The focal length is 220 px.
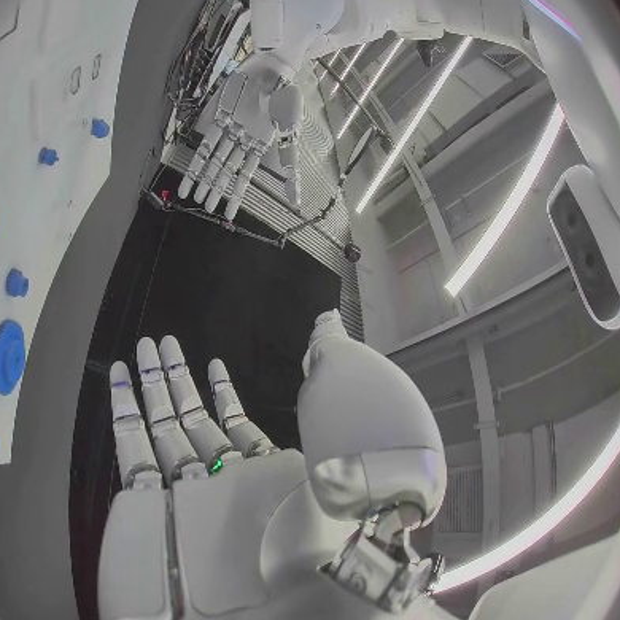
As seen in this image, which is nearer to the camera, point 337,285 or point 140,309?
point 140,309

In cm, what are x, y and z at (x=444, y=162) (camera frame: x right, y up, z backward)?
(211.3, 182.9, -272.9)

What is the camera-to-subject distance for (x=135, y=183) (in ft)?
1.415

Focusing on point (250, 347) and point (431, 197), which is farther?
point (431, 197)

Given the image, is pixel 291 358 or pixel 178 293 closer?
pixel 178 293

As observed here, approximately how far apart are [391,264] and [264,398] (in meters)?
2.793

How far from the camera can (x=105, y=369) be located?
1.775ft

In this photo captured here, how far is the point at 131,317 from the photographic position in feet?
2.188

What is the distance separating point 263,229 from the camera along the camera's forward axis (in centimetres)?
118.3

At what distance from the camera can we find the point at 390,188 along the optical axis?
11.087 feet

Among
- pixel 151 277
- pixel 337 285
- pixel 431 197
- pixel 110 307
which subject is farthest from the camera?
pixel 431 197

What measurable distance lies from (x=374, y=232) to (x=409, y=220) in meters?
0.677

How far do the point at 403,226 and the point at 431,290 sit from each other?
3.395 ft

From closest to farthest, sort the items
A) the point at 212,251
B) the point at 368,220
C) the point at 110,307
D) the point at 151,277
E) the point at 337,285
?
the point at 110,307 < the point at 151,277 < the point at 212,251 < the point at 337,285 < the point at 368,220

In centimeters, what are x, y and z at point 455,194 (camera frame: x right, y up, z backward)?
(214.8, 136.0, -262.2)

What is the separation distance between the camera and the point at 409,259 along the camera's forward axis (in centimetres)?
313.2

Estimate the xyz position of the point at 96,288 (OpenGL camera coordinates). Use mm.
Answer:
(-488, 50, -336)

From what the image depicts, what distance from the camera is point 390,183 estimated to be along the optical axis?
11.054ft

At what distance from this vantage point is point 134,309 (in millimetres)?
681

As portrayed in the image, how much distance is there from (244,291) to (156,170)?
0.608 meters

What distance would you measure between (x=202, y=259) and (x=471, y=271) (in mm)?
1736

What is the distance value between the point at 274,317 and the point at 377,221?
2872 mm

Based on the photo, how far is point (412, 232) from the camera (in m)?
3.127
